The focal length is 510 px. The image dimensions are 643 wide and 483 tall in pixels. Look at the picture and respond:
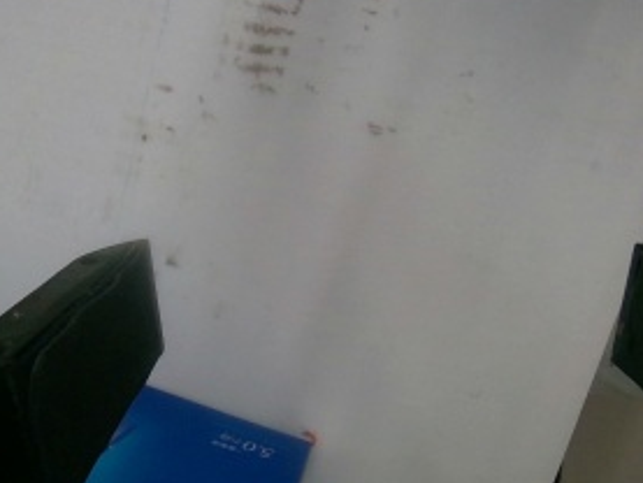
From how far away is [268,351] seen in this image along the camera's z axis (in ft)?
1.00

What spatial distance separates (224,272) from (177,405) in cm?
8.4

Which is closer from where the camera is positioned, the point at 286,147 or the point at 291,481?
the point at 291,481

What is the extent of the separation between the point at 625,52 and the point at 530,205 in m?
0.10

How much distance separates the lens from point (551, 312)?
282 millimetres

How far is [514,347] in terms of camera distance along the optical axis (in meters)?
0.29

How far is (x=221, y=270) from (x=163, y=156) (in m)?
0.08

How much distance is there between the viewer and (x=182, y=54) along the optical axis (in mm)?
297

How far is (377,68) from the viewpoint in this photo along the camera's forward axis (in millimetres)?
283

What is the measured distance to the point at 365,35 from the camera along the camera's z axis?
0.28 metres

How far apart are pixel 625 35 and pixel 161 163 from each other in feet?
0.89

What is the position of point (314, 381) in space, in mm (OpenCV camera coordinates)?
(-4, 84, 303)

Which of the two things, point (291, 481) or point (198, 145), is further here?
point (198, 145)

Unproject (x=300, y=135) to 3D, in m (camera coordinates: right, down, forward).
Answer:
(-0.012, -0.061, 0.292)

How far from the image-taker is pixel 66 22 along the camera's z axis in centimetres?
30.4

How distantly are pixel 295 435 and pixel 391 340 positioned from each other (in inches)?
3.28

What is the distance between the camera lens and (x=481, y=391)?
0.955ft

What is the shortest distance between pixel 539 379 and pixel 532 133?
0.461ft

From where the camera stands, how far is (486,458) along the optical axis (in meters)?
0.29

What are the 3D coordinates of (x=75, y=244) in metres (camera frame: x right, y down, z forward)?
(-0.152, 0.002, 0.315)

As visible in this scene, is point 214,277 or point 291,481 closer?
point 291,481
